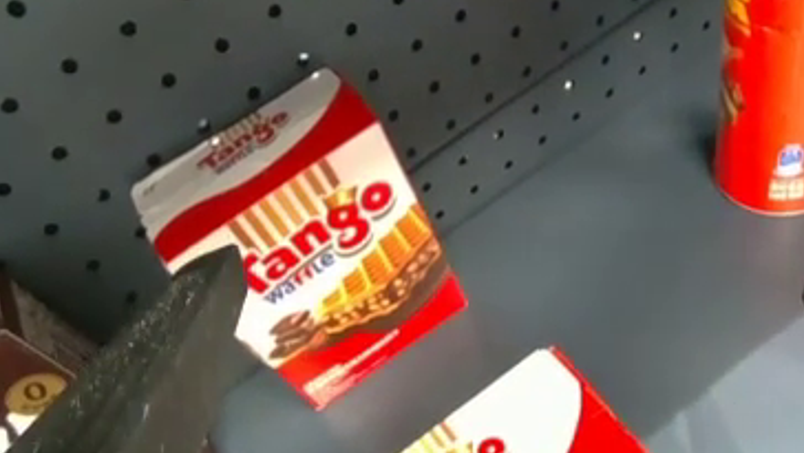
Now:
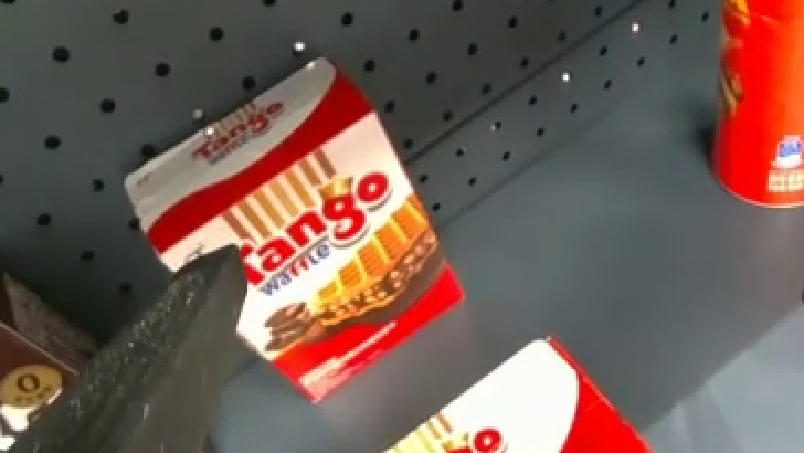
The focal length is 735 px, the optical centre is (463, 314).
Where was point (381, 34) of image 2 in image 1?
[384, 44]
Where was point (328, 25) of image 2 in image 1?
[332, 36]
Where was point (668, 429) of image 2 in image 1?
[670, 436]
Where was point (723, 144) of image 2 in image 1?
[724, 153]
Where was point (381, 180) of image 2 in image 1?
[384, 189]
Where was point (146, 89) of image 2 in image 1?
[153, 100]
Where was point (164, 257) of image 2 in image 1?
[170, 265]
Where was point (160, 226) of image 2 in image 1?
[166, 235]
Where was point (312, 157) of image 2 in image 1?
[316, 167]
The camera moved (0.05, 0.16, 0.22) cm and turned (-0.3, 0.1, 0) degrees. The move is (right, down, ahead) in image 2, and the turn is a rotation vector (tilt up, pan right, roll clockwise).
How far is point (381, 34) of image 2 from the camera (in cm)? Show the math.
Match in image 1: (384, 44)
Lens distortion: small
Without the rotation = (384, 44) rotated by (0.3, -0.1, 0) degrees = (383, 40)
Disparity in y = 40 − 34 = 6 px, too small to triangulate
Depth ≈ 32.3 cm
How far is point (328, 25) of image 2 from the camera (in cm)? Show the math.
Match in image 1: (332, 36)
Lens distortion: small
Without the rotation = (332, 36) rotated by (0.3, -0.1, 0) degrees = (330, 32)
Disparity in y = 32 − 25 = 7 px, too small to triangulate
Depth ≈ 30.7 cm
